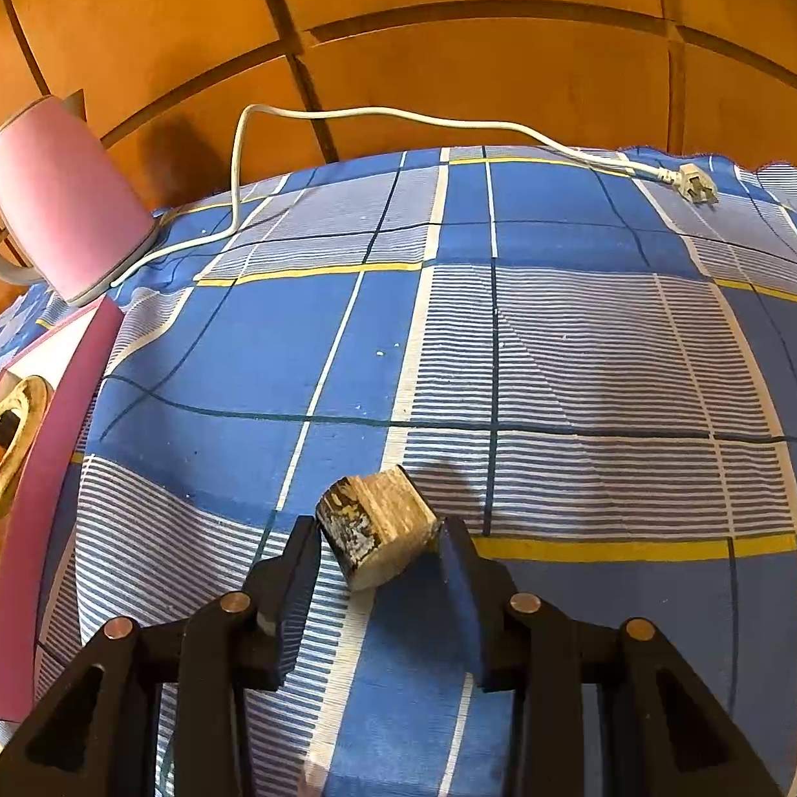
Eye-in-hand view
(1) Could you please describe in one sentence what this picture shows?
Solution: A black two-fingered gripper is positioned around a small piece of wood on a blue checked cloth, with a pink container, a white cord with a plug and a pink-edged box nearby.
(2) Distance of the blue checked tablecloth at pixel (582, 358) relative to the cut wooden block at pixel (378, 529)?
Solution: 11.5cm
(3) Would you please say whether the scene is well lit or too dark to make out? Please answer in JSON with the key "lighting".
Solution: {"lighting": "well lit"}
(4) open gripper how much for the cut wooden block at pixel (378, 529)?
Solution: 2.9cm
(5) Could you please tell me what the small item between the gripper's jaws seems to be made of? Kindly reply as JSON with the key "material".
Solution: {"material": "wood"}
